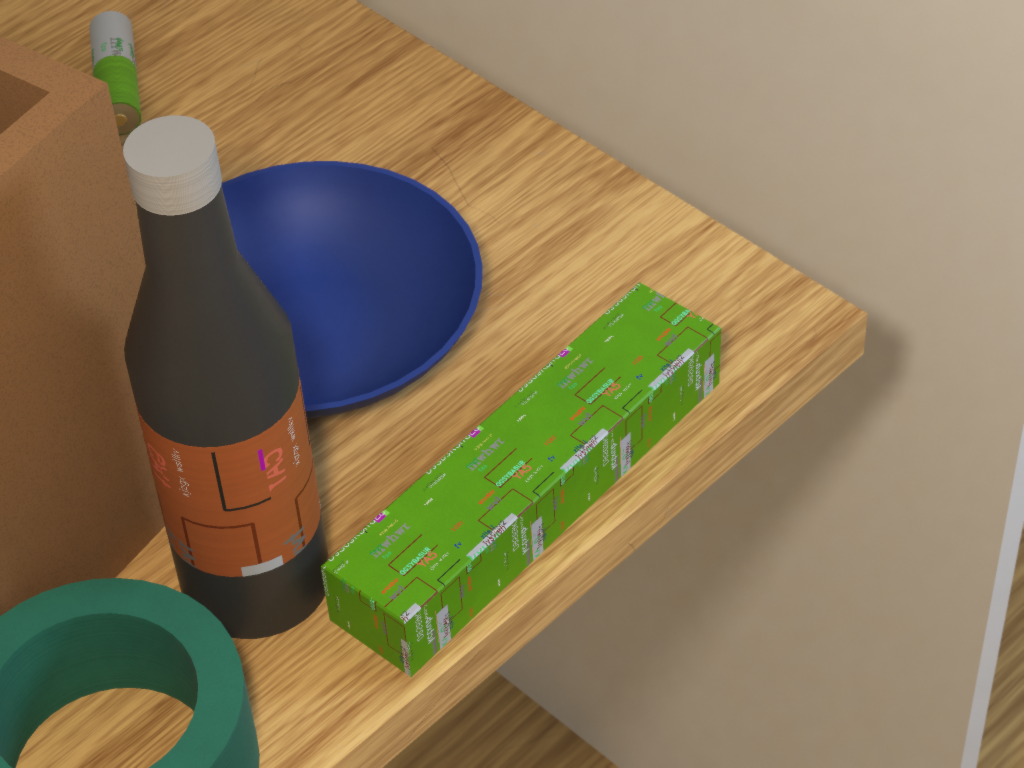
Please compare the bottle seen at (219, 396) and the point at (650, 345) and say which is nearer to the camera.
The bottle seen at (219, 396)
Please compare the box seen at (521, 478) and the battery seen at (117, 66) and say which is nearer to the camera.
The box
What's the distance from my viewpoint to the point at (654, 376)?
Approximately 0.946 m
